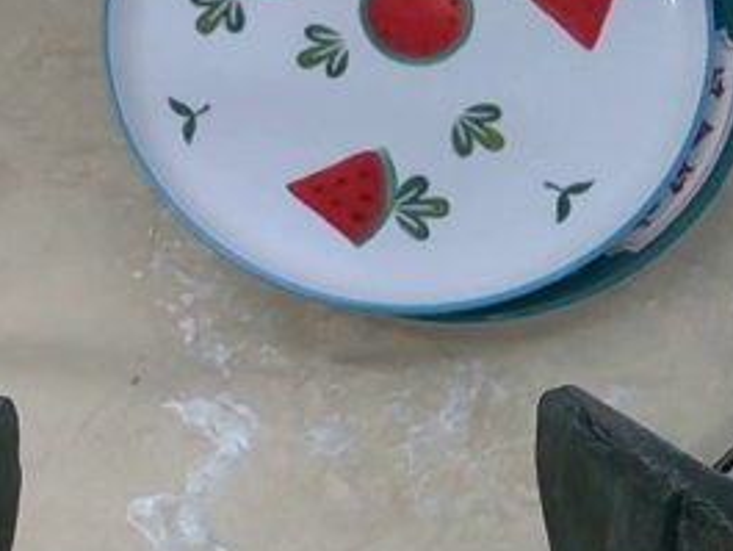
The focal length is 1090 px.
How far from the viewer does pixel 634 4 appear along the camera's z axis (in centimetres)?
38.4

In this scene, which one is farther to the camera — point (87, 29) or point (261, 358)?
point (87, 29)

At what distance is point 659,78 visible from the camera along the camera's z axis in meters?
0.374

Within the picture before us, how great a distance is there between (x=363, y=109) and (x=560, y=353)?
0.106 metres

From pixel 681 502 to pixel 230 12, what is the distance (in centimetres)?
31.1

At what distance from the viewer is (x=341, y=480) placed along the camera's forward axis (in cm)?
36.5

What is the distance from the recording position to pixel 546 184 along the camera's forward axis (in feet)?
1.209

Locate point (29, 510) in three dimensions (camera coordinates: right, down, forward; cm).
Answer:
(-11.7, 8.1, 36.7)

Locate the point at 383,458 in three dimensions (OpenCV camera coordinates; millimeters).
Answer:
(5, 61, 366)

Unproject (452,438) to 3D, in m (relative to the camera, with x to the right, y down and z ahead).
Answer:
(0.028, 0.055, 0.367)

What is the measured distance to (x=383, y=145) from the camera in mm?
371

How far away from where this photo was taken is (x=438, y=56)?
38.0cm

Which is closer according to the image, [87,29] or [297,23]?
[297,23]

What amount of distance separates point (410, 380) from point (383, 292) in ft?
0.122

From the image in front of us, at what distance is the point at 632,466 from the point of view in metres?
0.113

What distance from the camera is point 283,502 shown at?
364 mm

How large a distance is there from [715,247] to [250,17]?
0.586 ft

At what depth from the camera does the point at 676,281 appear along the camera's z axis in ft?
1.237

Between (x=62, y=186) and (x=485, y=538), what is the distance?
7.78 inches

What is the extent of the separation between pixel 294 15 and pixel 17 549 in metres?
0.209

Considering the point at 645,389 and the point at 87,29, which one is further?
the point at 87,29
